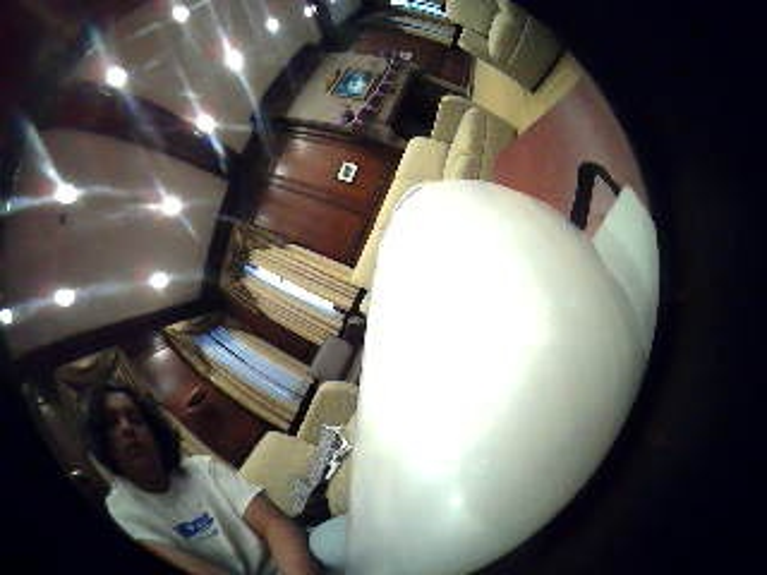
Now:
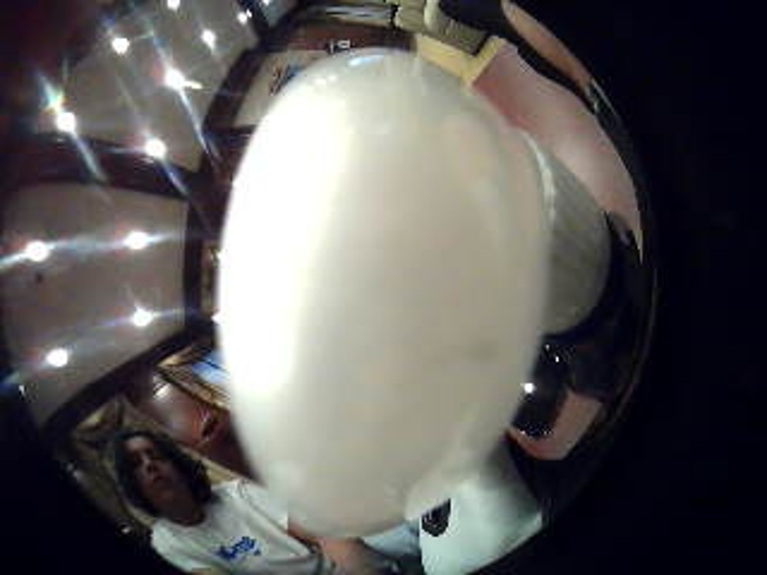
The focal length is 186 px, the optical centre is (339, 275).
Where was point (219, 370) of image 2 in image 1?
[222, 348]
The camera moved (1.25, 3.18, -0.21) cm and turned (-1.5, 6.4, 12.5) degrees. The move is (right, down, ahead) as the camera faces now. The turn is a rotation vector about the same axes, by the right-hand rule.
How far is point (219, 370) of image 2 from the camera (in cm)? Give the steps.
Same point in image 1: (222, 348)
Lens distortion: too large to triangulate
Depth by eye ≈ 298.1 cm
